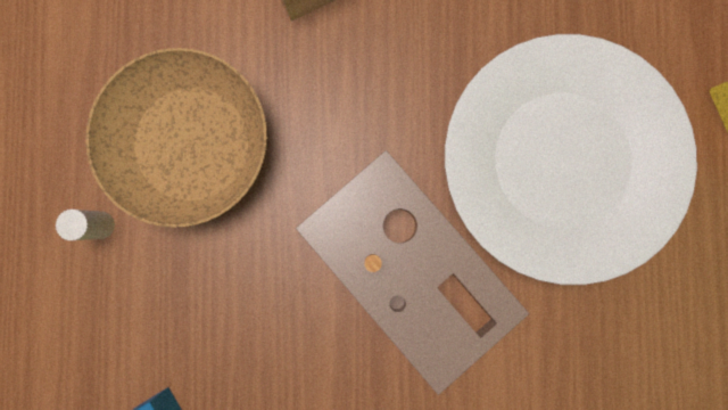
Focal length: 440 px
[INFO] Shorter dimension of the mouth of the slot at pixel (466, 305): 1.4cm
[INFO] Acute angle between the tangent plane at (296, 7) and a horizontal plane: 90°
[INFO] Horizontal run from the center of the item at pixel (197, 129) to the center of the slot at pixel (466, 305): 21.0cm
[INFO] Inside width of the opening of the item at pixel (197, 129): 10.8cm
